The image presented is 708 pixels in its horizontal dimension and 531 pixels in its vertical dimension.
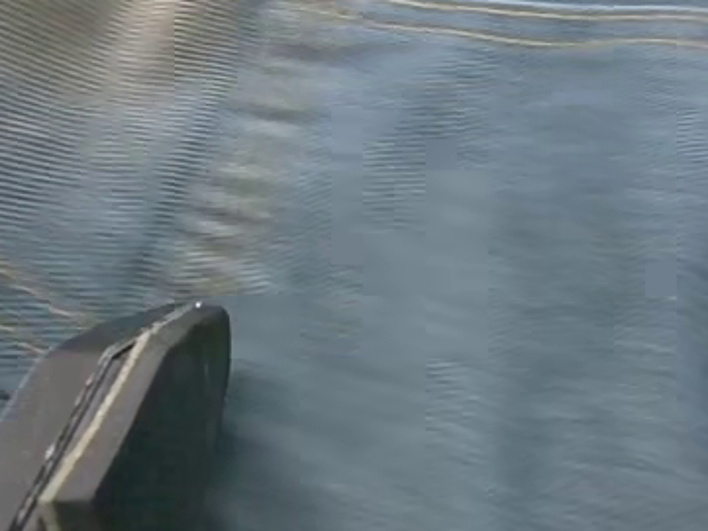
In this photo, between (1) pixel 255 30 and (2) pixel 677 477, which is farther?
(1) pixel 255 30

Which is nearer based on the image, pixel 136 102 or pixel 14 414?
pixel 14 414

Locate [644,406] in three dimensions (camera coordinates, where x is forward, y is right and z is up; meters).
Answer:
(0.093, 0.036, -0.017)

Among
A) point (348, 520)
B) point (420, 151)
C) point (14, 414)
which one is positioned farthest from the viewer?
point (420, 151)

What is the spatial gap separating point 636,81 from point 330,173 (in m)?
0.05

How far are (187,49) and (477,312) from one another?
0.214 feet

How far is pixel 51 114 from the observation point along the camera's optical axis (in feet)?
0.39

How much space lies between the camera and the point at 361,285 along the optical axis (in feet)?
0.37

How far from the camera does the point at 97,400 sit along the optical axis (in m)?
0.07

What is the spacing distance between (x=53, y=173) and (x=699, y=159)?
0.09m

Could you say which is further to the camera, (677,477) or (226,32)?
(226,32)

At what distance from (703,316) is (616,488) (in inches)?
1.05

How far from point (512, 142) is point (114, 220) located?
0.200 feet

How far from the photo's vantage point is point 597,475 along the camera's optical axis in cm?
8.9

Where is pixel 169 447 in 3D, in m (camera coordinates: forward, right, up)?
(0.075, -0.018, -0.018)

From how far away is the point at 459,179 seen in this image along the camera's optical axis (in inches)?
4.70

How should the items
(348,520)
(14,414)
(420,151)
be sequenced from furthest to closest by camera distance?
(420,151)
(348,520)
(14,414)

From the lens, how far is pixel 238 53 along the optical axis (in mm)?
135

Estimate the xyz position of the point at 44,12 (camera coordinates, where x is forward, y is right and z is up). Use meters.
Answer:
(0.124, -0.046, 0.038)

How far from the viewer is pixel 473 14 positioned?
0.443ft

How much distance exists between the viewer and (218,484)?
0.10 metres

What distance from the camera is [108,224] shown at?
0.377ft

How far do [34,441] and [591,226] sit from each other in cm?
7.7
